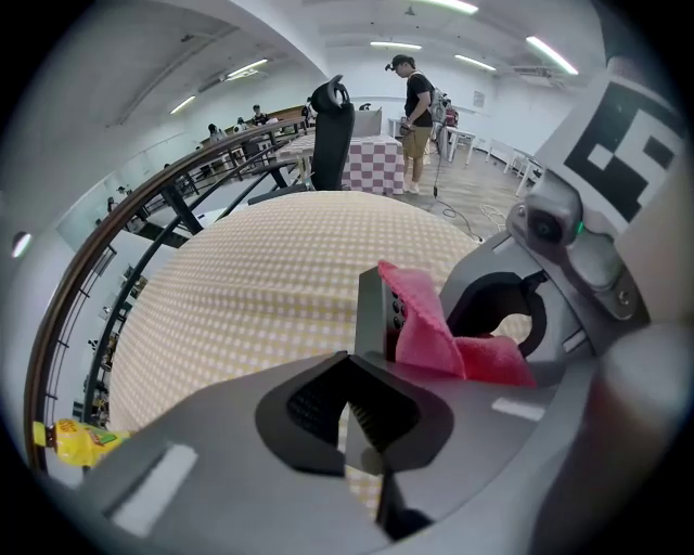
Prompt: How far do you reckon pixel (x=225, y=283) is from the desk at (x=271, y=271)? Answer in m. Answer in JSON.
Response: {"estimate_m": 0.106}

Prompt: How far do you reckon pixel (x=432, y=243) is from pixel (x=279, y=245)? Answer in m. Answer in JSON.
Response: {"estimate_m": 0.333}

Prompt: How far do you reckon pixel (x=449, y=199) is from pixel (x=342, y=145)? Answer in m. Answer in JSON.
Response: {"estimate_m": 2.013}

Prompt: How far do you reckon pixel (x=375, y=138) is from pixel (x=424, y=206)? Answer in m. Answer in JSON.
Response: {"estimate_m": 1.058}

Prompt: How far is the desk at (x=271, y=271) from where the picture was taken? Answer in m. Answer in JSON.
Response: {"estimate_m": 0.293}

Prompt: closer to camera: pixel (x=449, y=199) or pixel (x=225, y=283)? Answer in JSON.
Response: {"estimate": "pixel (x=225, y=283)"}

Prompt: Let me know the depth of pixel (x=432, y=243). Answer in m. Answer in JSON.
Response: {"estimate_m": 0.330}

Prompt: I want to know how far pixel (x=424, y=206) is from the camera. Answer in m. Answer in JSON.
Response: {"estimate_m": 1.860}

